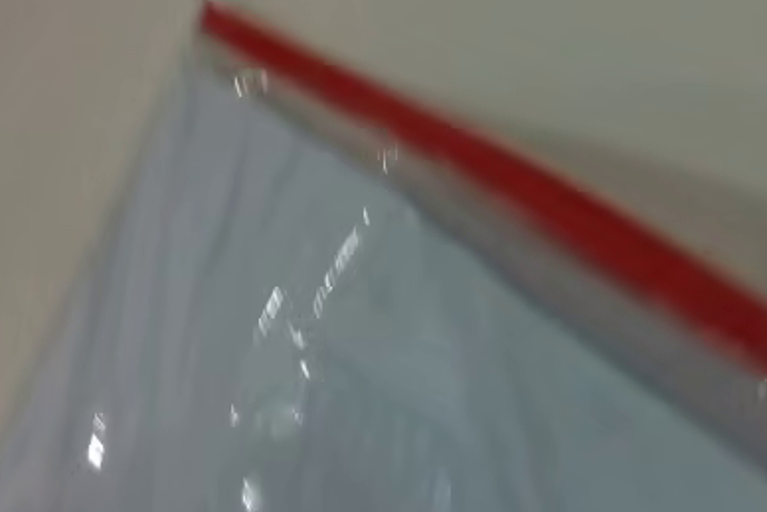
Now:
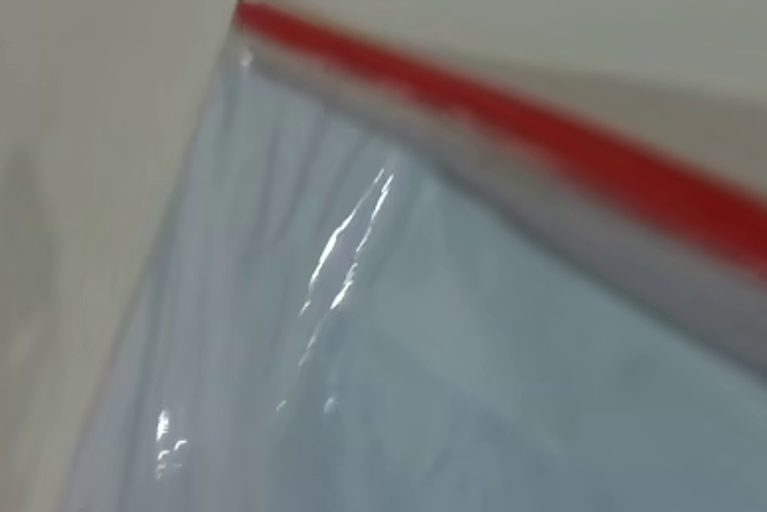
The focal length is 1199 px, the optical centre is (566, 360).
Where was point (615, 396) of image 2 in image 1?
[576, 430]
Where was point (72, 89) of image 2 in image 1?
[5, 76]
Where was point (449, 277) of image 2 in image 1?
[418, 309]
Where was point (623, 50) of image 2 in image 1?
[595, 128]
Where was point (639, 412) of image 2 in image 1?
[597, 445]
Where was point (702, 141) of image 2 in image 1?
[665, 218]
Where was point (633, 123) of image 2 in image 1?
[602, 193]
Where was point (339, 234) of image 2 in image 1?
[309, 257]
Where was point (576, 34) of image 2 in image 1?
[551, 107]
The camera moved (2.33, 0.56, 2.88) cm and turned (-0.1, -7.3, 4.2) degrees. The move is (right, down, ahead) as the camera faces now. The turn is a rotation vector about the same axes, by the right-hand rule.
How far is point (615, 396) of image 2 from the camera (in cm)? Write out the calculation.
Same point in image 1: (576, 430)
Lens distortion: small
Without the rotation = (576, 430) rotated by (0.1, 7.3, -4.2) degrees = (735, 422)
Disparity in x = 735 - 615 = 120 px
Pixels from centre = 735 - 566 = 169 px
Depth = (focal length · move right - pixels from centre · move ahead) / disparity = (1199 · 2.33 - 169 · 2.88) / 120 = (2793.67 - 486.72) / 120 = 2306.95 / 120 = 19.2 cm
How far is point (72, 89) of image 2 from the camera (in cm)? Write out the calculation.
Same point in image 1: (5, 76)
Lens distortion: small
Without the rotation = (5, 76) rotated by (0.1, 7.3, -4.2) degrees = (163, 122)
Disparity in x = 163 - 72 = 91 px
Pixels from centre = 163 - 566 = -403 px
Depth = (focal length · move right - pixels from centre · move ahead) / disparity = (1199 · 2.33 - (-403) · 2.88) / 91 = (2793.67 - (-1160.64)) / 91 = 3954.31 / 91 = 43.5 cm
